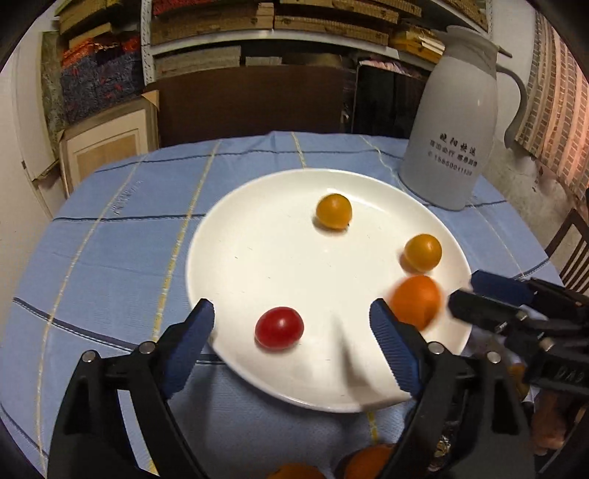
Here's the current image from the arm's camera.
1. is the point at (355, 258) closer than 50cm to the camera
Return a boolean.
true
